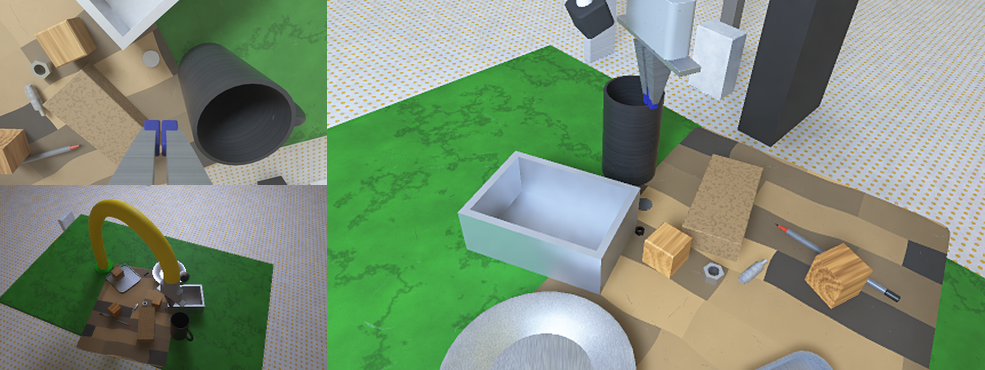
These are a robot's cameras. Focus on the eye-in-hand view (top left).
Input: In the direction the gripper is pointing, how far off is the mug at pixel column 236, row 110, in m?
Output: 0.082 m forward.
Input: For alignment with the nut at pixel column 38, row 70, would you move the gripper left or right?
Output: Left, judging by the image.
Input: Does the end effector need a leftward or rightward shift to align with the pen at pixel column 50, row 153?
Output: The pen at pixel column 50, row 153? left.
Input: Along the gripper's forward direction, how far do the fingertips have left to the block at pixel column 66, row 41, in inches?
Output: Approx. 3.8 in.
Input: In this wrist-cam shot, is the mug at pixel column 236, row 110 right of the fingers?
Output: yes
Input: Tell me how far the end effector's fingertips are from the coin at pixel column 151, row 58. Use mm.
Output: About 131 mm.
